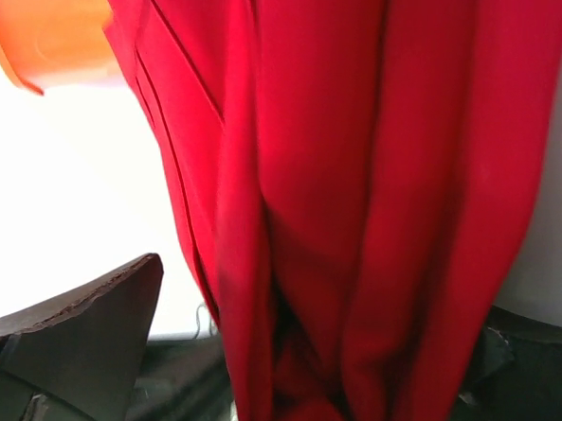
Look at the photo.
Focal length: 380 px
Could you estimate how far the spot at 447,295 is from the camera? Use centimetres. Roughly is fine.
9 centimetres
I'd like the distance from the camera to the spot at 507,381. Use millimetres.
61 millimetres
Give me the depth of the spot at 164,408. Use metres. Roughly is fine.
0.15 metres
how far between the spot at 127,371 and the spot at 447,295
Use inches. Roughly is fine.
4 inches
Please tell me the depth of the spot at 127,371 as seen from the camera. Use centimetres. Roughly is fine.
11 centimetres
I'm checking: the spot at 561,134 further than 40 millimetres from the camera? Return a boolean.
true
